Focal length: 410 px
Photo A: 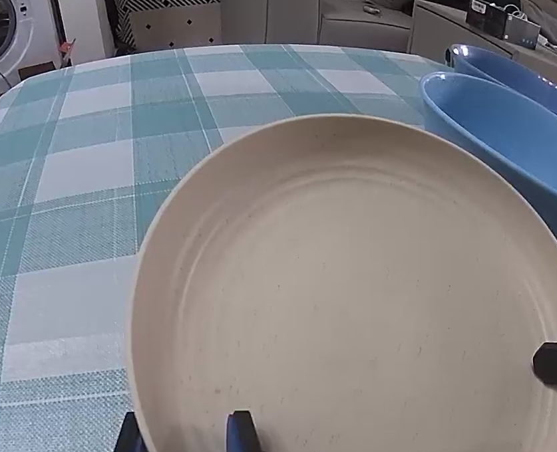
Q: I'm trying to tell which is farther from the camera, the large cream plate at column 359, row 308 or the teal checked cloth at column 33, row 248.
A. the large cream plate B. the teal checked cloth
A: B
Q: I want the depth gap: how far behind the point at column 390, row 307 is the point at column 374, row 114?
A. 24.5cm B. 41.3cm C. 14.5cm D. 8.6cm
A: A
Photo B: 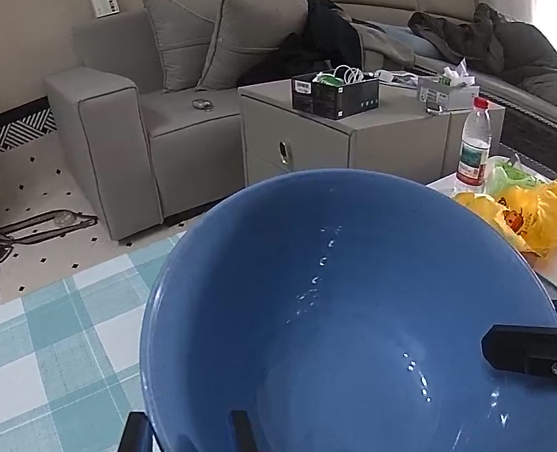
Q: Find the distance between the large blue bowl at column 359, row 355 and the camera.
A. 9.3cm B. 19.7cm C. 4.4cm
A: B
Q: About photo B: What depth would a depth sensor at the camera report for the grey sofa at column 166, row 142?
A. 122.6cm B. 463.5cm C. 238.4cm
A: A
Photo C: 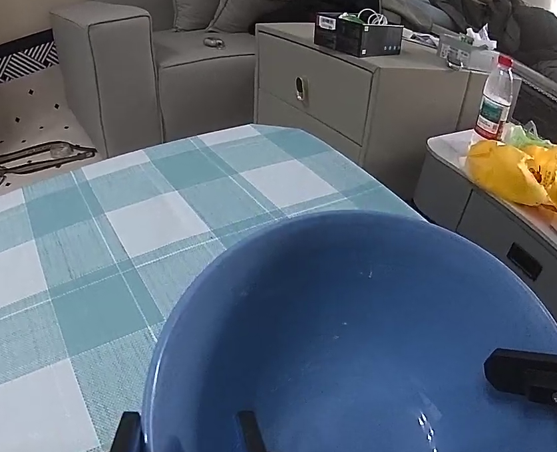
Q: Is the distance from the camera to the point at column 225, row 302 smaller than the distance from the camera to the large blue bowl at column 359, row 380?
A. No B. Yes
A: B
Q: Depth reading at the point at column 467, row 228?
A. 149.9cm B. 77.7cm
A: B
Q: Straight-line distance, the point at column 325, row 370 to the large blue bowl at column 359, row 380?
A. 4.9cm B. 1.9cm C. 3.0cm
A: B
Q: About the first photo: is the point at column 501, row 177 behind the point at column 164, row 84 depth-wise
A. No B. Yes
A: A
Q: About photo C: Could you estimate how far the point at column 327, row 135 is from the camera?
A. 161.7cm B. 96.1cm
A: B
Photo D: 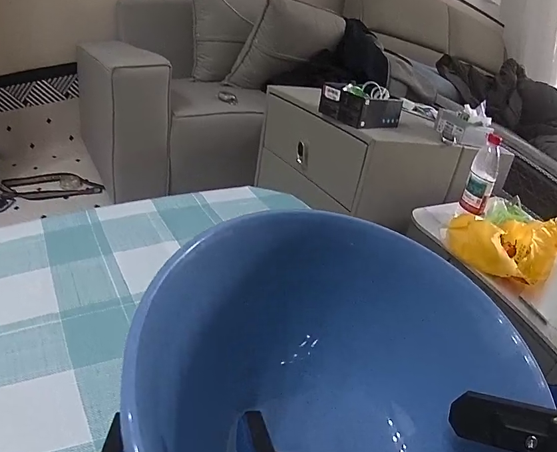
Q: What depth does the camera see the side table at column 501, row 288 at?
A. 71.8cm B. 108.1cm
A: A
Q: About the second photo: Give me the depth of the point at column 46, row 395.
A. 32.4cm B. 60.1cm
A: A
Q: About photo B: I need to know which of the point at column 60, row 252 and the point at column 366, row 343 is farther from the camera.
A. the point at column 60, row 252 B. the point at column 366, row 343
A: A
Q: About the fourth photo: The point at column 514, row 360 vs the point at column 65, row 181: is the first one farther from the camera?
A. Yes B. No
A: B
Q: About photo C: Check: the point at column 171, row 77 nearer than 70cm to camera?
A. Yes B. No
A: B
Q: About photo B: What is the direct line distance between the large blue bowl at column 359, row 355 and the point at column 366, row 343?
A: 0.7cm
